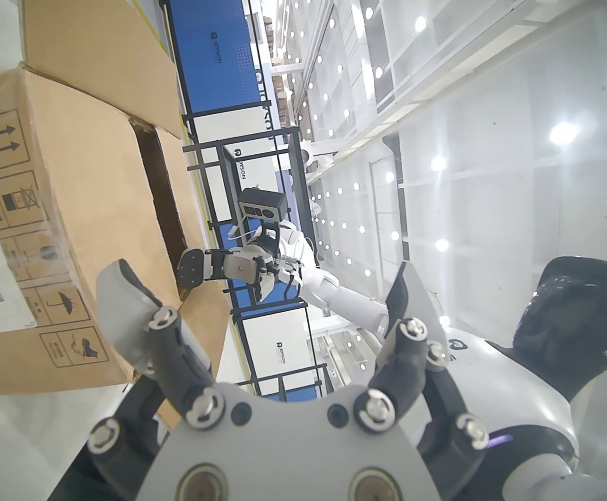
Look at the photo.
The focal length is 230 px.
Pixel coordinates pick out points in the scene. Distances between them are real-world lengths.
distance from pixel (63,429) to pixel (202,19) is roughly 387 centimetres
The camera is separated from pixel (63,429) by 25 centimetres.
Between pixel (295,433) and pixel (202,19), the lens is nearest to pixel (295,433).
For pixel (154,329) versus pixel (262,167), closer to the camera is pixel (154,329).
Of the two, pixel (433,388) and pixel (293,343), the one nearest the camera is pixel (433,388).
